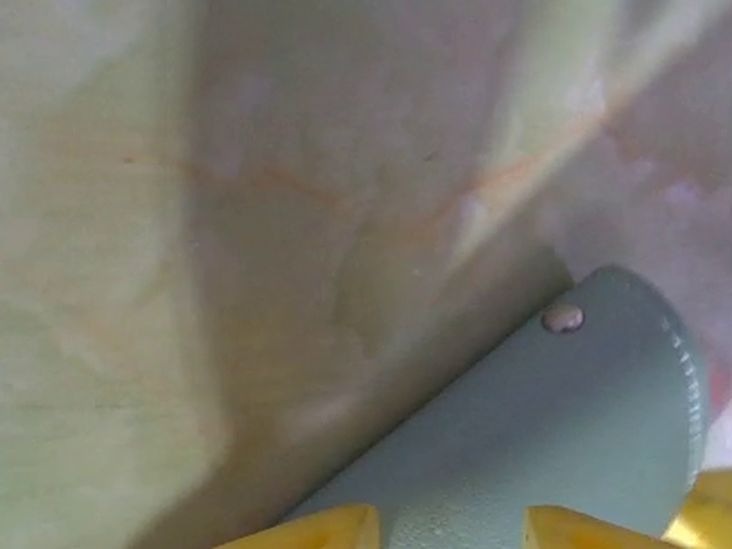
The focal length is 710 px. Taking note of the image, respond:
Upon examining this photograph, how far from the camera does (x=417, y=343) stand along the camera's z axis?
0.107 meters

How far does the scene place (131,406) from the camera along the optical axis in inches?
3.16

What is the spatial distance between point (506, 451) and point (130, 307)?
0.058 m

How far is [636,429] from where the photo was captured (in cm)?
11.1

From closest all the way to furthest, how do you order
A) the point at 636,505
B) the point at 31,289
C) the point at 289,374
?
the point at 31,289, the point at 289,374, the point at 636,505

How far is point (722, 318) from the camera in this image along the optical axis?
0.183 metres

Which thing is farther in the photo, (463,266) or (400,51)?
(463,266)

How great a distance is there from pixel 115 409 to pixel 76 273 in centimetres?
1.7

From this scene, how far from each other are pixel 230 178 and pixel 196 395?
1.03 inches

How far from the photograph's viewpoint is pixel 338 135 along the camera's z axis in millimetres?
84

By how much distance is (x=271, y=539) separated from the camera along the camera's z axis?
0.265ft

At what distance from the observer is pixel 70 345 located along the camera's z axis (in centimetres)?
7.3

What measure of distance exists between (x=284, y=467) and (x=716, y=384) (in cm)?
15.4

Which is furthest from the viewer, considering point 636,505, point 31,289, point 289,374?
point 636,505

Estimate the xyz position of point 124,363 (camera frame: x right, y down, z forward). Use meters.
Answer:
(-0.025, 0.009, 0.078)

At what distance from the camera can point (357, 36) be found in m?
0.081

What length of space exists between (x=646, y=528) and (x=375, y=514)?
0.191 feet

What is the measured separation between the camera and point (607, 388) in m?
0.109

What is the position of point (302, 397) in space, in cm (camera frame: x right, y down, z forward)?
(-0.8, 1.6, 9.6)

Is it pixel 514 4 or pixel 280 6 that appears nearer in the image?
pixel 280 6

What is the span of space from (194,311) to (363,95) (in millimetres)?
32

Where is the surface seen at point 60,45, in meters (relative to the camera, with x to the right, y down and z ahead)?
(-0.026, -0.020, 0.063)

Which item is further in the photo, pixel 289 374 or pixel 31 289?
pixel 289 374
